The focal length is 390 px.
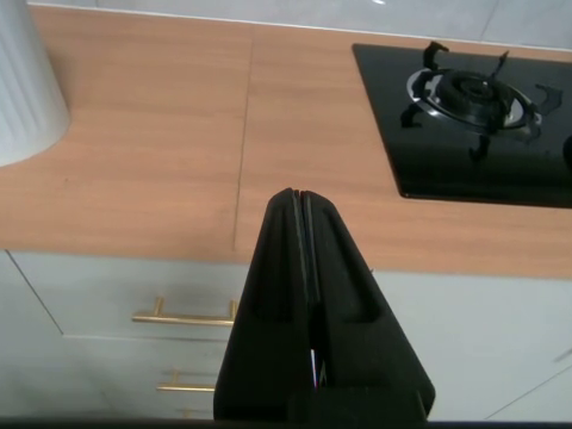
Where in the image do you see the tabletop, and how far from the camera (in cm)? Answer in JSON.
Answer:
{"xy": [190, 142], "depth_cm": 46.4}

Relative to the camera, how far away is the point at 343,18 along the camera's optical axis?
741mm

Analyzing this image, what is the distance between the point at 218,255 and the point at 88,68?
39.6cm

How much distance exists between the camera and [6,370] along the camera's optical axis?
1.994 ft

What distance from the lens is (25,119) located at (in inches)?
15.61

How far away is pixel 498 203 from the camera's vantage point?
44.7 cm

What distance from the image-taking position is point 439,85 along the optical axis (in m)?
0.591

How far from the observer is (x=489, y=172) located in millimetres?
482

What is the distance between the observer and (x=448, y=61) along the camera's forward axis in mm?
673

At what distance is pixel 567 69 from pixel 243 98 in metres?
0.600

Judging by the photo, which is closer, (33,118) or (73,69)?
(33,118)

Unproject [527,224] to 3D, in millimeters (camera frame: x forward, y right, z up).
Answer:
(430, 259, -11)

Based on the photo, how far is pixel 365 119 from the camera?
1.766 ft

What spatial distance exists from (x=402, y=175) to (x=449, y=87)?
214 millimetres

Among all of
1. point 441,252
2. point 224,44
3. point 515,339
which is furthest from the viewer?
point 224,44

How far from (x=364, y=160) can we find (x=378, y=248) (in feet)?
0.446

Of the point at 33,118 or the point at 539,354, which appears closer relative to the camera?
the point at 33,118

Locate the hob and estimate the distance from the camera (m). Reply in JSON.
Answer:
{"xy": [511, 119], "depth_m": 0.564}

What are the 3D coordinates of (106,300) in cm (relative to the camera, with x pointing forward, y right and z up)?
(42.9, -20.1, -9.7)
